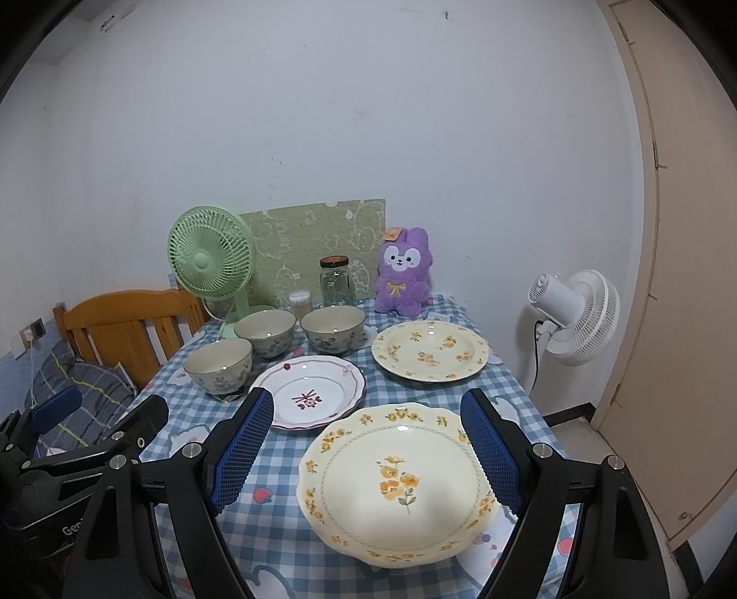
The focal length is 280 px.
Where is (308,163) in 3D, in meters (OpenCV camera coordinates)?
(-0.149, -0.396, 0.646)

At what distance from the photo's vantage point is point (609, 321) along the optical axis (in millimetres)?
521

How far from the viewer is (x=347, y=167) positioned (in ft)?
2.152

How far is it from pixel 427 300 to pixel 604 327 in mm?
497

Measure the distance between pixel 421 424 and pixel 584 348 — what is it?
0.539 metres

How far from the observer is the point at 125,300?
72.5cm

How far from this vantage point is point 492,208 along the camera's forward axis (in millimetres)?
707

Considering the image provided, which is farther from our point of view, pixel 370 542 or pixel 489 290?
pixel 489 290

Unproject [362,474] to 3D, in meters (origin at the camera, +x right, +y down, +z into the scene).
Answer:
(-0.004, 0.177, 0.284)

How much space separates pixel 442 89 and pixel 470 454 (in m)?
0.828

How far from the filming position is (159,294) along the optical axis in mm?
724

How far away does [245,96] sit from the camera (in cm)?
54.6

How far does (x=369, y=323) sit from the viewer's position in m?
0.656

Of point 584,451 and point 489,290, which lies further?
point 584,451

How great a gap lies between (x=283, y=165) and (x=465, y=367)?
2.110 ft

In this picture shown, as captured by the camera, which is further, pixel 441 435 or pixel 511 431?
pixel 441 435

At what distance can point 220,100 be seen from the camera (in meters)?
0.540

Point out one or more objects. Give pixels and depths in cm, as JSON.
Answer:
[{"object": "white floor fan", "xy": [576, 314], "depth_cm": 61.6}]
